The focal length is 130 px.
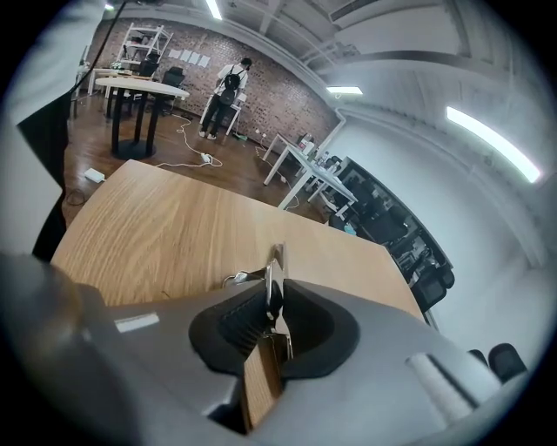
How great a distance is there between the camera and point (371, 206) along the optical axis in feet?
7.425

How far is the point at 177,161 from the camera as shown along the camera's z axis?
1105 mm

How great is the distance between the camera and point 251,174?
1.824m

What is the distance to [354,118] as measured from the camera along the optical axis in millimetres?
2516

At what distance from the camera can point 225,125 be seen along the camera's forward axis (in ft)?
8.350

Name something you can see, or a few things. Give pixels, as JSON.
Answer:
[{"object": "bench", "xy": [157, 227]}, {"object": "metal clip", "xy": [276, 274]}]

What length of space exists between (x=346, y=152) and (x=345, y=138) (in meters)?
0.429

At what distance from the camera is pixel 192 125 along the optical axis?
6.268ft

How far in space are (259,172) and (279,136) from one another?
84.8 centimetres

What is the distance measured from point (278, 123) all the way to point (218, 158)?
2206 millimetres

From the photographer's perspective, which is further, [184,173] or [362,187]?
[362,187]

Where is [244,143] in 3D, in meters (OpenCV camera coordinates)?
(-0.755, -1.814, 2.712)

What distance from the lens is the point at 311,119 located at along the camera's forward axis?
2832 mm

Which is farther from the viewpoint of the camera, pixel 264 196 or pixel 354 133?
pixel 354 133

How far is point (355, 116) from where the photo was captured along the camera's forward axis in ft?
7.008

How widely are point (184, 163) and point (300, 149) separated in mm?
1385

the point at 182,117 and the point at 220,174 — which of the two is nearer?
the point at 220,174

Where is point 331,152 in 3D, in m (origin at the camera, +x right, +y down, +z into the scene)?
(1.399, -1.839, 3.066)
